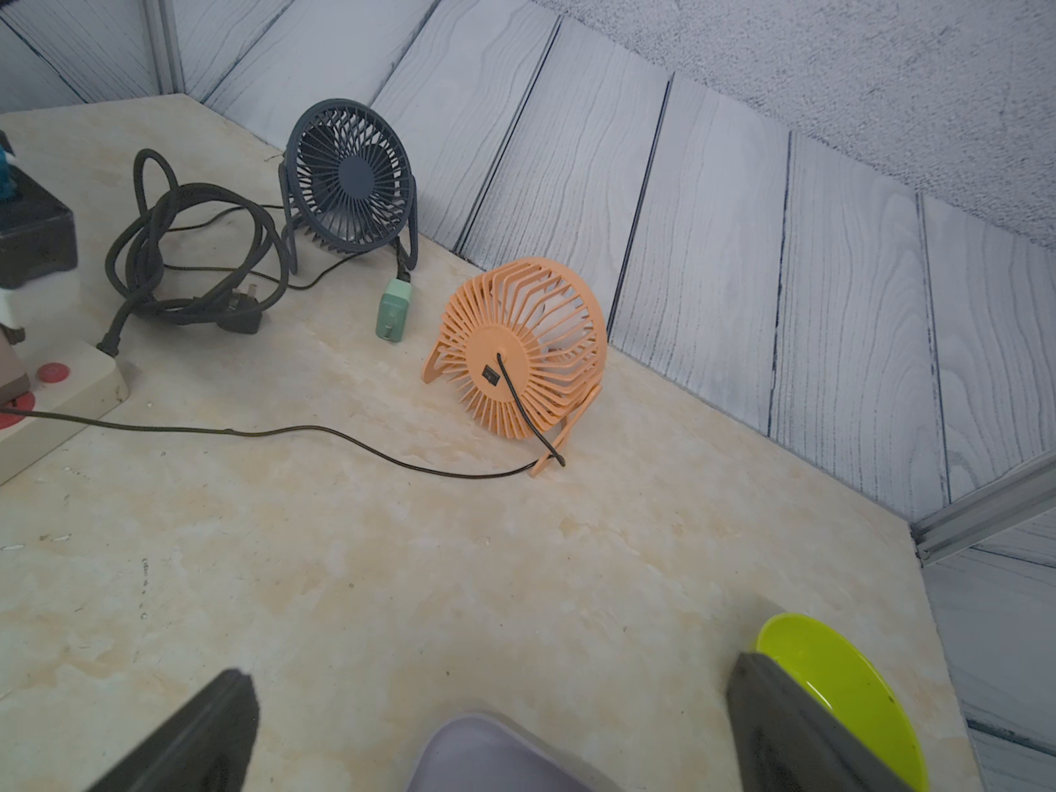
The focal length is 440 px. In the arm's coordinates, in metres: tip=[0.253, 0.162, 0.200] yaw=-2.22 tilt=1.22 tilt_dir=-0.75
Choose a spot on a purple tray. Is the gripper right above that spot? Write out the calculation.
Purple tray: pixel (482, 748)
Spot straight below the gripper: (380, 785)
Offset right in the image ≈ 0.054 m
Offset up in the image ≈ 0.017 m
Image right, in the arm's axes = (cos(yaw), sin(yaw)) = (cos(-2.22), sin(-2.22)) = (-0.605, -0.797)
Image up, in the arm's axes = (-sin(yaw), cos(yaw)) = (0.797, -0.605)
Move = offset right × image right + offset up × image up = 0.054 × (-0.605, -0.797) + 0.017 × (0.797, -0.605) = (-0.019, -0.053) m
Target = tip + move = (0.253, 0.162) + (-0.019, -0.053) = (0.234, 0.109) m
Distance to move = √((-0.019)² + (-0.053)²) = 0.056 m
Lined up (within 0.02 m)? 0.056 ≥ 0.02, so no
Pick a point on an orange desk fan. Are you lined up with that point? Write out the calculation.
Orange desk fan: pixel (516, 350)
Spot straight below the gripper: (380, 785)
Offset right in the image ≈ 0.058 m
Offset up in the image ≈ 0.239 m
Image right, in the arm's axes = (cos(yaw), sin(yaw)) = (cos(-2.22), sin(-2.22)) = (-0.605, -0.797)
Image up, in the arm's axes = (-sin(yaw), cos(yaw)) = (0.797, -0.605)
Move = offset right × image right + offset up × image up = 0.058 × (-0.605, -0.797) + 0.239 × (0.797, -0.605) = (0.155, -0.191) m
Target = tip + move = (0.253, 0.162) + (0.155, -0.191) = (0.408, -0.029) m
Distance to move = √(0.155² + (-0.191)²) = 0.246 m
Lined up (within 0.02 m)? 0.246 ≥ 0.02, so no
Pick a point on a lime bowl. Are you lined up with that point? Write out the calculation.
Lime bowl: pixel (846, 692)
Spot straight below the gripper: (380, 785)
Offset right in the image ≈ 0.315 m
Offset up in the image ≈ 0.057 m
Image right, in the arm's axes = (cos(yaw), sin(yaw)) = (cos(-2.22), sin(-2.22)) = (-0.605, -0.797)
Image up, in the arm's axes = (-sin(yaw), cos(yaw)) = (0.797, -0.605)
Move = offset right × image right + offset up × image up = 0.315 × (-0.605, -0.797) + 0.057 × (0.797, -0.605) = (-0.145, -0.286) m
Target = tip + move = (0.253, 0.162) + (-0.145, -0.286) = (0.108, -0.124) m
Distance to move = √((-0.145)² + (-0.286)²) = 0.321 m
Lined up (within 0.02 m)? 0.321 ≥ 0.02, so no
